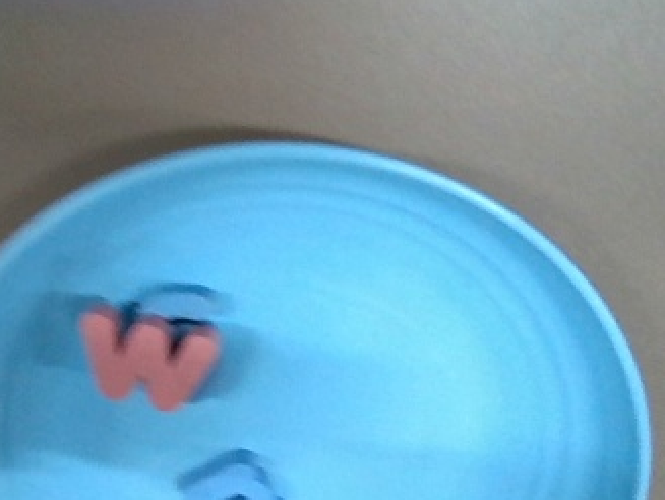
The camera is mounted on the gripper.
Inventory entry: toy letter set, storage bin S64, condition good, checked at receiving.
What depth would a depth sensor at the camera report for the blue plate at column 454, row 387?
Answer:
Estimated at 22.1 cm.
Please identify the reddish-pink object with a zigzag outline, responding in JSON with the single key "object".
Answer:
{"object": "toy letter W"}
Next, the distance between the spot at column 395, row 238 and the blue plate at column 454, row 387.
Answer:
Just about 4.8 cm.
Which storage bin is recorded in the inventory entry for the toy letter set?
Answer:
The toy letter set is recorded in storage bin S64.
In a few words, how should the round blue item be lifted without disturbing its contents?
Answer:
Grip the rim and keep it level.
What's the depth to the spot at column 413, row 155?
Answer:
About 20.5 cm from the camera.
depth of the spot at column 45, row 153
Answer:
About 19.7 cm.
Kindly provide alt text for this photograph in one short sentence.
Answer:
A pink letter W rests on a round blue plate against a plain brownish surface.
